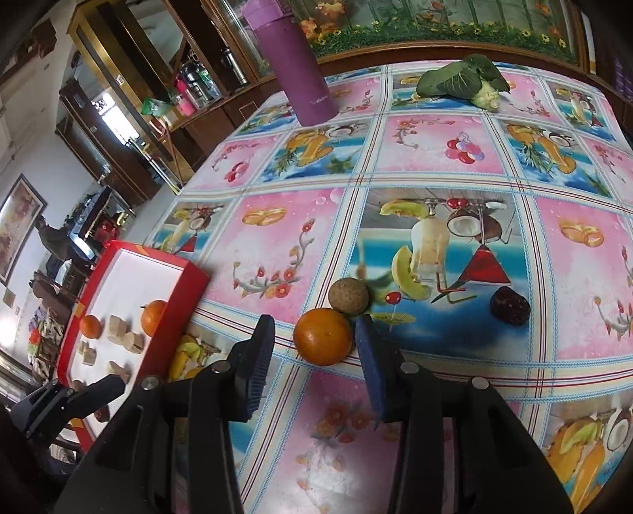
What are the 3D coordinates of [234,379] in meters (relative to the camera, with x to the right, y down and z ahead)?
(-0.028, 0.042, 0.075)

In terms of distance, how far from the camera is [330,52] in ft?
2.831

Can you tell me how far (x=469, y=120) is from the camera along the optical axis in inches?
8.32

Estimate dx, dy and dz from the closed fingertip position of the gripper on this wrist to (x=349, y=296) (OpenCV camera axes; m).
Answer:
(0.019, -0.017, 0.005)

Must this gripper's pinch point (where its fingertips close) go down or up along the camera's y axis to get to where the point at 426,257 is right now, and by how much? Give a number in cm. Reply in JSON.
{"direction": "up", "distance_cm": 3.9}

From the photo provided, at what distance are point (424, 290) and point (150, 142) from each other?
2.403 meters

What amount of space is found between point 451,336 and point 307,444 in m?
0.100

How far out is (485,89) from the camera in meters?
0.190

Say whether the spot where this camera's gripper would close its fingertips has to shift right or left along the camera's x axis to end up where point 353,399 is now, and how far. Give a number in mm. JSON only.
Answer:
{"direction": "right", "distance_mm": 20}

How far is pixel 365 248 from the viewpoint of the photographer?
169mm

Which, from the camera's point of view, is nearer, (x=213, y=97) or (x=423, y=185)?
(x=423, y=185)

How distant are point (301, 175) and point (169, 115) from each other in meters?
1.859

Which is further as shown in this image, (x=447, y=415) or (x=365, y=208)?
(x=365, y=208)

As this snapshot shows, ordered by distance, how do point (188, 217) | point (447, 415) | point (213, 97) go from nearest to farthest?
point (447, 415), point (188, 217), point (213, 97)

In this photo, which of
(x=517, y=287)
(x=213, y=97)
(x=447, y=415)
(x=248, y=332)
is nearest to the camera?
(x=447, y=415)

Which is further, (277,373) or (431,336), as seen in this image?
(277,373)

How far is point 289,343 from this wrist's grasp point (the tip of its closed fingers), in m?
0.031

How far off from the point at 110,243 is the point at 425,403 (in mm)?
451

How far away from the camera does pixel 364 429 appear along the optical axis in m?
0.103

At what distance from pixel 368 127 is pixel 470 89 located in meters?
0.158

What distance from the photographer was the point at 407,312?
0.132 meters

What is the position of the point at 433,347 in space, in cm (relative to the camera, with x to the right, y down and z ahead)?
(6.5, 4.7, 11.5)

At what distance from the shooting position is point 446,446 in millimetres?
81

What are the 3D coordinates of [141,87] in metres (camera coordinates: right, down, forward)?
(-1.393, -1.400, 1.205)

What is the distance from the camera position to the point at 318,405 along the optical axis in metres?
0.120

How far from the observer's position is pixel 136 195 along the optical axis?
3.007 m

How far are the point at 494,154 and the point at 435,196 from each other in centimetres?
9.5
